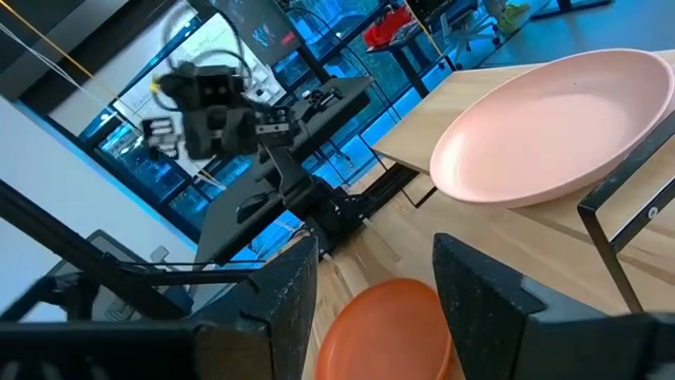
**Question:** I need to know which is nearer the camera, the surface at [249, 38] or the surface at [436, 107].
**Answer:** The surface at [436, 107]

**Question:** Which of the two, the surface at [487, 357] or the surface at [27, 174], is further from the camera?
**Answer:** The surface at [27, 174]

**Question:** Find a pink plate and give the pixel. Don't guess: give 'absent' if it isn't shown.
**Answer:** [548, 138]

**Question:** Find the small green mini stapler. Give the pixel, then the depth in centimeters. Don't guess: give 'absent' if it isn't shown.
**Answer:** absent

